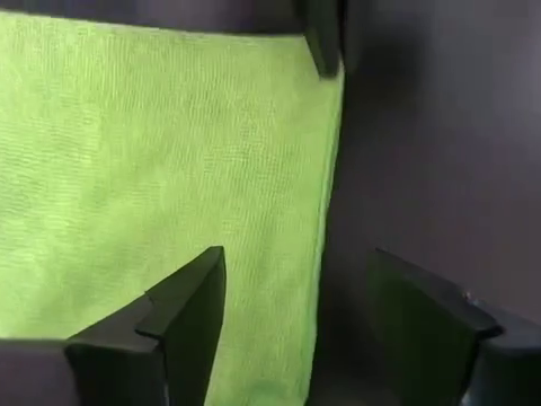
Relative to my fingertips, how far to the side is the green cloth seen at (x=114, y=147)? Use a full sentence.
Answer:
Relative to the jaws, the side-to-side position of the green cloth seen at (x=114, y=147) is 7.4 cm left.
gripper cam: up or down to line up with the green cloth seen at (x=114, y=147)? Use a full sentence.
Answer:
In the gripper's camera frame, the direction toward the green cloth seen at (x=114, y=147) is up.
